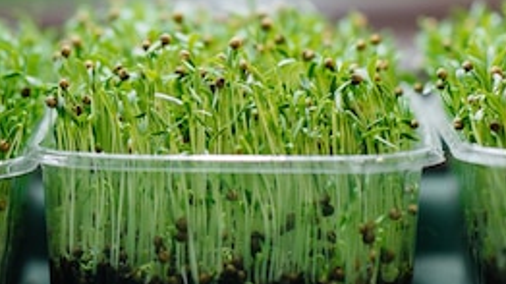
From the camera, how far is the clear plastic container at (x=232, y=252), in inches? Round it. Number only.
Answer:
18
Has the plastic container rim at (x=242, y=159) got more than 15 inches of space between it and the camera?
Answer:
yes
Tell me how far it is between the clear plastic container at (x=232, y=252) and the plastic container rim at (x=242, y=159). (Unit: inches) Round it. Number only.
Answer:
1
